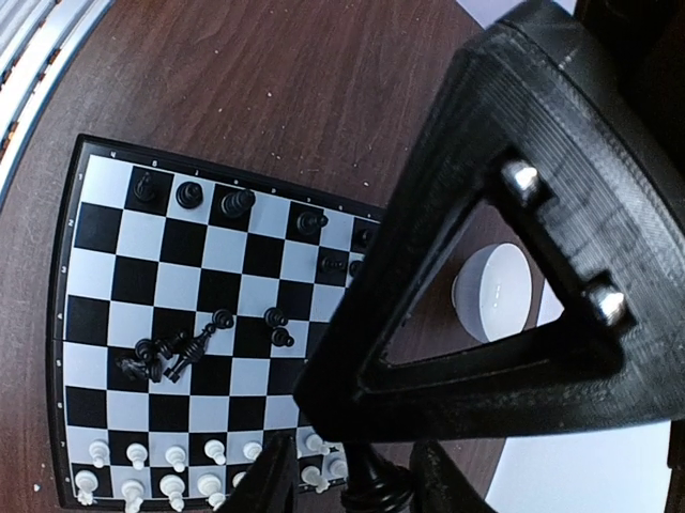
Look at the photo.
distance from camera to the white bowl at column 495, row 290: 43 centimetres
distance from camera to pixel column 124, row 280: 22 centimetres
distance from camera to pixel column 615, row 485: 37 centimetres
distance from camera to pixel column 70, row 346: 19 centimetres
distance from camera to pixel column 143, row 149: 22 centimetres
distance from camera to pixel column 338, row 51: 33 centimetres
